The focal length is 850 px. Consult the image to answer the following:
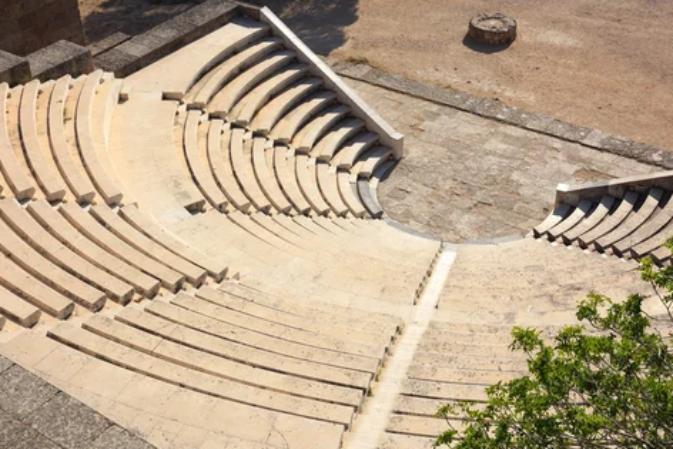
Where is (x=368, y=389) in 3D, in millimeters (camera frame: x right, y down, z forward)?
(377, 1939, 9949)

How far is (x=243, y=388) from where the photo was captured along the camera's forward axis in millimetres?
9222

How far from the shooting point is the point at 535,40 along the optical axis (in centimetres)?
2221

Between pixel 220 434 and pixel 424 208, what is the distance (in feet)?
30.0

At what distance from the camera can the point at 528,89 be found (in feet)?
66.5

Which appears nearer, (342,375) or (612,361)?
(612,361)

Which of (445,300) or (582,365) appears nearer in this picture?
(582,365)

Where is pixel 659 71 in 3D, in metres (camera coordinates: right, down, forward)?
(7.90, -3.73, 20.55)

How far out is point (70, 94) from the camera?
52.5 feet

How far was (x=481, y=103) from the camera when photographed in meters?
19.7

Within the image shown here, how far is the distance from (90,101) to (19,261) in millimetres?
5875

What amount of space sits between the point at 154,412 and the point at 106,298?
2345 mm

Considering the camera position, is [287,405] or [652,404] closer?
[652,404]

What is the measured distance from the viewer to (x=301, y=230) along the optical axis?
48.7 ft

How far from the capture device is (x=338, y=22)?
76.7 ft

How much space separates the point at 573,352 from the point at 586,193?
31.1 feet

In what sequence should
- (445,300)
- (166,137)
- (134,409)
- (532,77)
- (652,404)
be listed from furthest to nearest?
(532,77)
(166,137)
(445,300)
(134,409)
(652,404)

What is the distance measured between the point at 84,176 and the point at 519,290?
703 centimetres

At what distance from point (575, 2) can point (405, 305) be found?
14.6 meters

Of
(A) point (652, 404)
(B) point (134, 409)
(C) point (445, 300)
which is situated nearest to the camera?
(A) point (652, 404)

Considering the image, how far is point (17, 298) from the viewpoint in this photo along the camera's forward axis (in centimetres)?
965

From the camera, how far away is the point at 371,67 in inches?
833

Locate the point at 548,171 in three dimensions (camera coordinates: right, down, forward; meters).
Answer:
(4.40, -1.10, 17.54)
